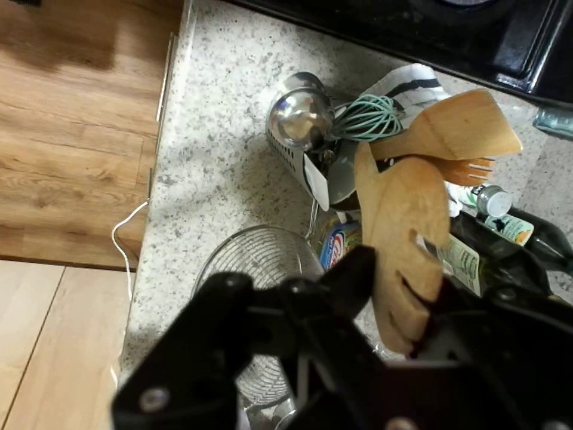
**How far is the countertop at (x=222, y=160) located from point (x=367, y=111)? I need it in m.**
roughly 0.268 meters

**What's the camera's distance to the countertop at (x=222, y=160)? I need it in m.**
0.602 meters or so.

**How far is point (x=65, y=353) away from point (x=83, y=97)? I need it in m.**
I'd say 0.737 meters.

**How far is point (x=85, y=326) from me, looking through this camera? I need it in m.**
It's 1.173 meters away.

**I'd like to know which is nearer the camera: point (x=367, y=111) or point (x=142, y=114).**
Point (x=367, y=111) is nearer the lens.

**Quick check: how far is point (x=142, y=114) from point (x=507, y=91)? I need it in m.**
Roughly 1.078 meters.

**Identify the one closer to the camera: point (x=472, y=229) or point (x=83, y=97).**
Point (x=472, y=229) sits closer.

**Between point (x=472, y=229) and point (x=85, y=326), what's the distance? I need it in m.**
approx 0.999 meters

